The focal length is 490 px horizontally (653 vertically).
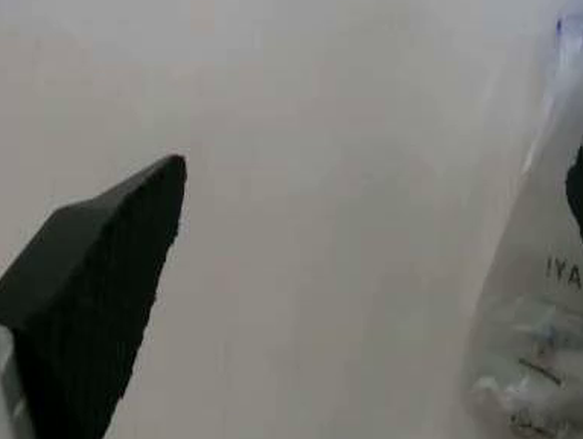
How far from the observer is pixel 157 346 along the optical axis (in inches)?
22.38

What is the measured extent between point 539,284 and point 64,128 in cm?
47.5

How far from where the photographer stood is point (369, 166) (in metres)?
0.474

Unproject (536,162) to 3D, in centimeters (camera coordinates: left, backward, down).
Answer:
(-20.7, -39.9, -3.6)

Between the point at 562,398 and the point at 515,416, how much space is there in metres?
0.044

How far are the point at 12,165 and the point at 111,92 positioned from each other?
5.26 inches

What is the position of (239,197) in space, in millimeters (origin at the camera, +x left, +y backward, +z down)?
(51, -507, -17)

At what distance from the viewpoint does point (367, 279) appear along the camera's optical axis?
0.503 meters

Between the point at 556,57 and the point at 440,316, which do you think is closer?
the point at 556,57

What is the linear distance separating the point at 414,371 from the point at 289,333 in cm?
13.4

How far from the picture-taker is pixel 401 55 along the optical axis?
0.443 metres

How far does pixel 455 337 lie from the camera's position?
0.500 meters

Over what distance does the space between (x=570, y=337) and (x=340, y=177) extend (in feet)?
0.775

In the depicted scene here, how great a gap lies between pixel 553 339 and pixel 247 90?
13.02 inches

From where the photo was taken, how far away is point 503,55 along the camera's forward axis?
42.6 cm

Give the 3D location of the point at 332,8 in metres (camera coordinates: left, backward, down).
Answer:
(-0.038, -0.445, -0.145)

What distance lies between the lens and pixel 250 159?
0.495 meters

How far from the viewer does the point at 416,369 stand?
0.518m

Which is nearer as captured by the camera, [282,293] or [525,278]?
[525,278]

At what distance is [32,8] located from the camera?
0.499 meters
